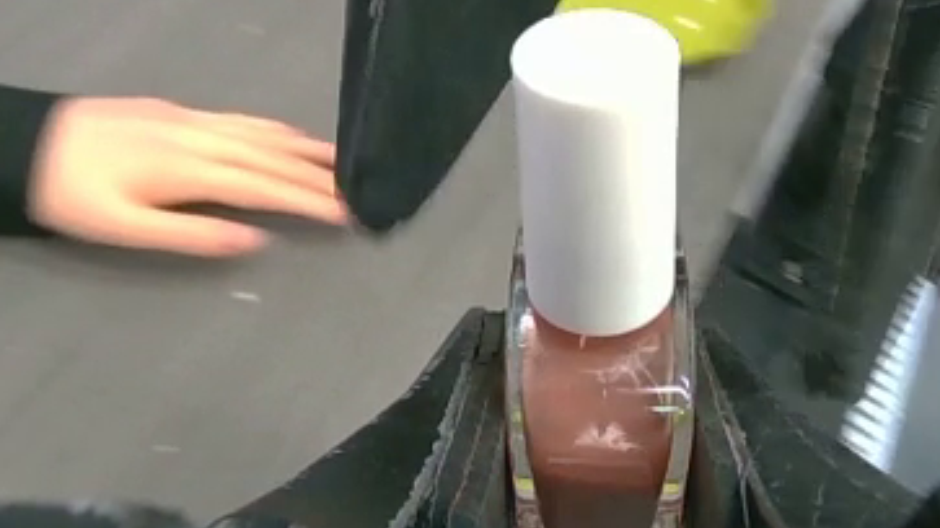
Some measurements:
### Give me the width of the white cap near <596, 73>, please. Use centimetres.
1.5

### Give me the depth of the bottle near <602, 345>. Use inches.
4.3

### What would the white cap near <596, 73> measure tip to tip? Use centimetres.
3.4

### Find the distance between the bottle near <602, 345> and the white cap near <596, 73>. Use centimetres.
3.1

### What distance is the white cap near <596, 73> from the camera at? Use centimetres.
9.4

